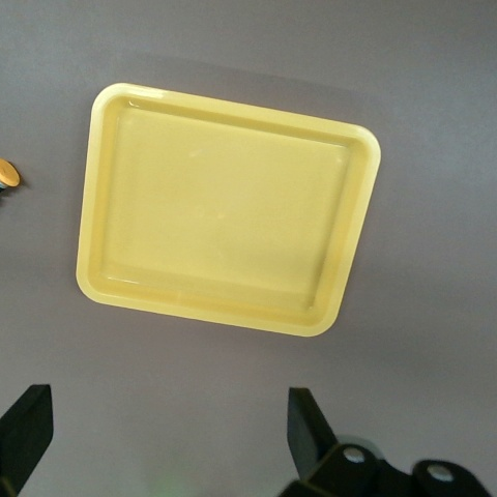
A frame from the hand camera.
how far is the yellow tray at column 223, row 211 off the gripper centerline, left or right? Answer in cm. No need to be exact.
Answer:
right: 4 cm
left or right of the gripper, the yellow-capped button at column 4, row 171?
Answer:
left
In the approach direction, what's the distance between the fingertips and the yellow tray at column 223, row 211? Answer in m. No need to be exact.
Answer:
~0.35 m
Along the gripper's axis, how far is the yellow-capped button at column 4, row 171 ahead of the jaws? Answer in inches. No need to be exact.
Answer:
~13 in
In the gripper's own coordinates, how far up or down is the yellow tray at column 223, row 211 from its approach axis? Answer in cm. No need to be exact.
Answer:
up: 7 cm
